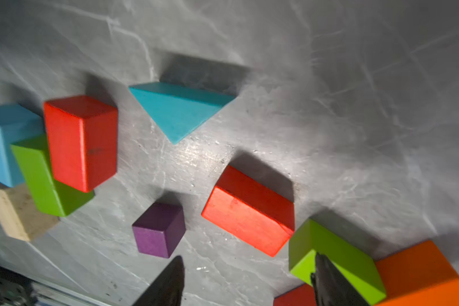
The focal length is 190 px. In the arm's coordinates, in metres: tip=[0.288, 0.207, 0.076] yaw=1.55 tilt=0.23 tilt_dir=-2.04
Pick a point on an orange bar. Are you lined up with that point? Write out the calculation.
Orange bar: pixel (429, 295)
Spot straight below the gripper: (253, 216)
Gap right in the image: about 0.116 m
Gap up in the image: about -0.040 m
Image right, in the arm's axes = (cos(yaw), sin(yaw)) = (cos(1.55), sin(1.55)) = (0.021, 1.000)
Image up, in the arm's axes = (-sin(yaw), cos(yaw)) = (-1.000, 0.021)
Move = gap right * image right + gap up * image up = 0.116 * (0.021, 1.000) + (-0.040) * (-1.000, 0.021) = (0.042, 0.115) m
Goal = tip + move = (0.288, 0.207) + (0.042, 0.115) = (0.330, 0.322) m
Distance to move = sqrt(0.042^2 + 0.115^2) = 0.122 m
Lined up (within 0.02 m)? 0.122 >= 0.02, so no
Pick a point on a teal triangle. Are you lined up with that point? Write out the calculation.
Teal triangle: pixel (179, 107)
Spot straight below the gripper: (253, 216)
Gap right in the image: about -0.043 m
Gap up in the image: about 0.067 m
Image right, in the arm's axes = (cos(yaw), sin(yaw)) = (cos(1.55), sin(1.55)) = (0.021, 1.000)
Image up, in the arm's axes = (-sin(yaw), cos(yaw)) = (-1.000, 0.021)
Move = gap right * image right + gap up * image up = -0.043 * (0.021, 1.000) + 0.067 * (-1.000, 0.021) = (-0.068, -0.042) m
Goal = tip + move = (0.288, 0.207) + (-0.068, -0.042) = (0.220, 0.165) m
Distance to move = sqrt((-0.068)^2 + (-0.042)^2) = 0.080 m
Lined up (within 0.02 m)? 0.080 >= 0.02, so no
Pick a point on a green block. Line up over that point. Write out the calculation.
Green block: pixel (57, 198)
Spot straight below the gripper: (253, 216)
Gap right in the image: about -0.170 m
Gap up in the image: about -0.009 m (measured in the arm's xy plane; from this camera angle, the point appears above the landing spot)
Image right, in the arm's axes = (cos(yaw), sin(yaw)) = (cos(1.55), sin(1.55)) = (0.021, 1.000)
Image up, in the arm's axes = (-sin(yaw), cos(yaw)) = (-1.000, 0.021)
Move = gap right * image right + gap up * image up = -0.170 * (0.021, 1.000) + (-0.009) * (-1.000, 0.021) = (0.005, -0.170) m
Goal = tip + move = (0.288, 0.207) + (0.005, -0.170) = (0.293, 0.037) m
Distance to move = sqrt(0.005^2 + (-0.170)^2) = 0.170 m
Already lined up (within 0.02 m)? 0.170 >= 0.02, so no
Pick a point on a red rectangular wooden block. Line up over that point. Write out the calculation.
Red rectangular wooden block: pixel (80, 119)
Spot straight below the gripper: (253, 216)
Gap right in the image: about -0.119 m
Gap up in the image: about 0.057 m
Image right, in the arm's axes = (cos(yaw), sin(yaw)) = (cos(1.55), sin(1.55)) = (0.021, 1.000)
Image up, in the arm's axes = (-sin(yaw), cos(yaw)) = (-1.000, 0.021)
Move = gap right * image right + gap up * image up = -0.119 * (0.021, 1.000) + 0.057 * (-1.000, 0.021) = (-0.059, -0.118) m
Goal = tip + move = (0.288, 0.207) + (-0.059, -0.118) = (0.229, 0.089) m
Distance to move = sqrt((-0.059)^2 + (-0.118)^2) = 0.132 m
Already lined up (within 0.02 m)? 0.132 >= 0.02, so no
